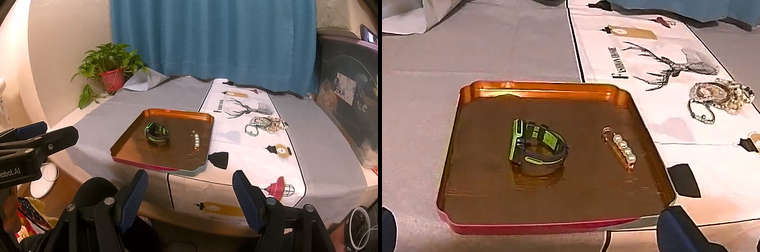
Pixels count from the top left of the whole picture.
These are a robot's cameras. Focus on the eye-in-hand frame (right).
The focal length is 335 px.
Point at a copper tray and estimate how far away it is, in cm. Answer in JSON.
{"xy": [468, 213], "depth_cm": 33.5}
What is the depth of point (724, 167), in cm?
38.9
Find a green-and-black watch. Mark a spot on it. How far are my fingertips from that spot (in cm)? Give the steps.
Where the fingertips would meet: at (525, 201), depth: about 13.1 cm
Green-and-black watch: at (537, 149), depth: about 41.1 cm
Ahead = object depth - fingertip depth = 41.1 - 13.1 = 28.0 cm
Right of the fingertips: about 1.4 cm
Down from the fingertips: about 0.8 cm
Distance = sqrt(ahead^2 + right^2 + down^2) = sqrt(28.0^2 + 1.4^2 + 0.8^2) = 28.0 cm
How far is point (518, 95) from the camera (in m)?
0.508
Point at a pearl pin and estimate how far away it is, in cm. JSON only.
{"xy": [620, 146], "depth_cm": 41.3}
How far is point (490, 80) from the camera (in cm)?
54.5
